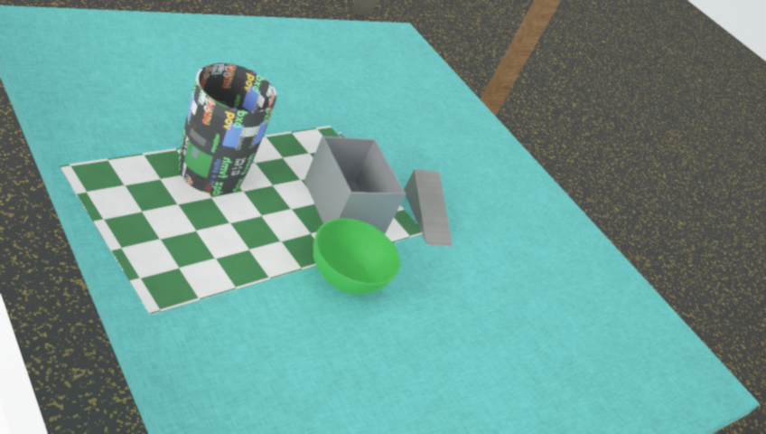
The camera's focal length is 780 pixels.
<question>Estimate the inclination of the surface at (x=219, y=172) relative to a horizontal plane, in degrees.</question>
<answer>86</answer>
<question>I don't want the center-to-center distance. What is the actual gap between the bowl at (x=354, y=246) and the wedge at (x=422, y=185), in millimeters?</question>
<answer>112</answer>
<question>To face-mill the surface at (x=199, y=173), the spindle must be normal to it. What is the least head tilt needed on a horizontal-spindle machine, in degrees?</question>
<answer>5</answer>
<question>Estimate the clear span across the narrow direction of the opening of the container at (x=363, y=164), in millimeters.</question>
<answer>79</answer>
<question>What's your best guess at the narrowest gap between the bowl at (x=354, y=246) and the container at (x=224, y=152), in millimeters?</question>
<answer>129</answer>
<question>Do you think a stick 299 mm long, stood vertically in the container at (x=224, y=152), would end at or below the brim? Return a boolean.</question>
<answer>false</answer>
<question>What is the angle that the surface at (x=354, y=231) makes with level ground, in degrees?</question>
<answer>73</answer>
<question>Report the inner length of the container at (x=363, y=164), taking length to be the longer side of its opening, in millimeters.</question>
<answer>109</answer>
